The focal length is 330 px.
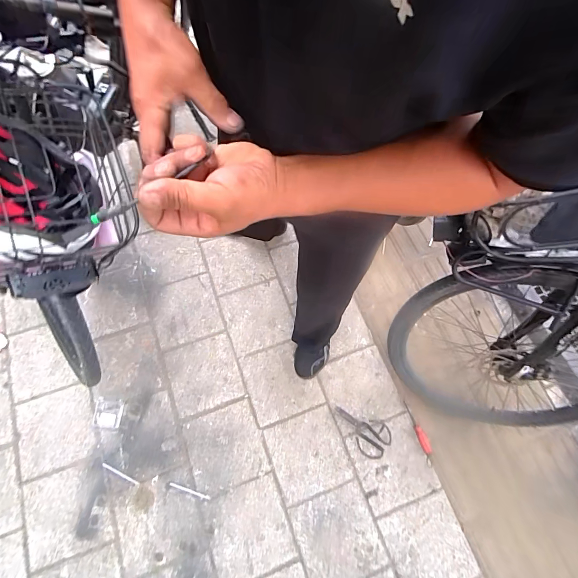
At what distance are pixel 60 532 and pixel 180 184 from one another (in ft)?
3.94

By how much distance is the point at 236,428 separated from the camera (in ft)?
3.65

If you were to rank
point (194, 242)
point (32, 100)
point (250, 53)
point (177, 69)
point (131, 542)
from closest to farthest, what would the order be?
1. point (250, 53)
2. point (177, 69)
3. point (32, 100)
4. point (131, 542)
5. point (194, 242)

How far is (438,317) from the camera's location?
1.30 metres

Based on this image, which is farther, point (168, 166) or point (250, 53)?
point (168, 166)

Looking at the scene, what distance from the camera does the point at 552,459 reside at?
112.7 centimetres

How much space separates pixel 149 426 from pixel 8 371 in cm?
51.5

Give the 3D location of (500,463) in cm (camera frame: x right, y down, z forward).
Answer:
(70.1, 57.6, 110.7)

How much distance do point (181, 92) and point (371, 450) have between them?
1123mm

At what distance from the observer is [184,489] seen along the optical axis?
103.7cm

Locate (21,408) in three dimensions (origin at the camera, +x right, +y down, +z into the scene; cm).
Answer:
(-86.5, 38.8, 108.3)

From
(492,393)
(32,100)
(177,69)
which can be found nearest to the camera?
(177,69)

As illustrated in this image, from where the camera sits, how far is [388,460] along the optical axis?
42.76 inches

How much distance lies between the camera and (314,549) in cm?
99.6

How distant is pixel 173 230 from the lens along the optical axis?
0.33 m

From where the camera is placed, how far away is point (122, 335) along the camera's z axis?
3.924ft

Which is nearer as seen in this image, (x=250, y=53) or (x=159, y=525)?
(x=250, y=53)

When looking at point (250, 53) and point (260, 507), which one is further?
point (260, 507)

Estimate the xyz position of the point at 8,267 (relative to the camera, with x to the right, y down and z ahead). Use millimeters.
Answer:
(-428, -33, 510)

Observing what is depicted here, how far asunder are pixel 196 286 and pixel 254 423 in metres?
0.55

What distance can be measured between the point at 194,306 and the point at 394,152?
3.518ft

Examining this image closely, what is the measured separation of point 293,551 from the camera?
3.246 feet

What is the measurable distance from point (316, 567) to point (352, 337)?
2.305ft
